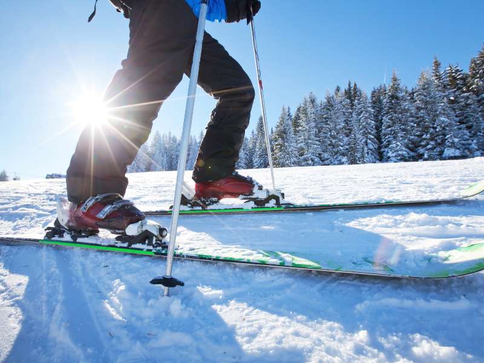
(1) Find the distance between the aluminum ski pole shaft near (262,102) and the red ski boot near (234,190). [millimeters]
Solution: about 412 mm
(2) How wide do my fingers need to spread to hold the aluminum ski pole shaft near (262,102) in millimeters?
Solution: about 16 mm
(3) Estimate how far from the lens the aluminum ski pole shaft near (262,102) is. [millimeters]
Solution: about 1271 mm
